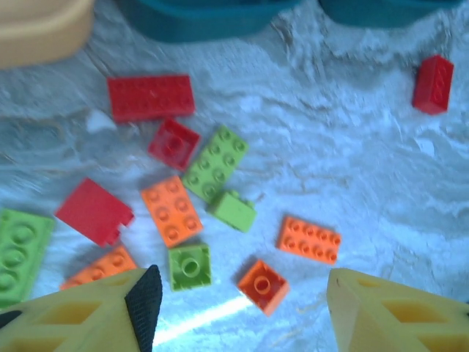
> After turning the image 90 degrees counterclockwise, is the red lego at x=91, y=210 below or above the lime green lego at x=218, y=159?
below
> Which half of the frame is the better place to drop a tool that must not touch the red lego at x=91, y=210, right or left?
right
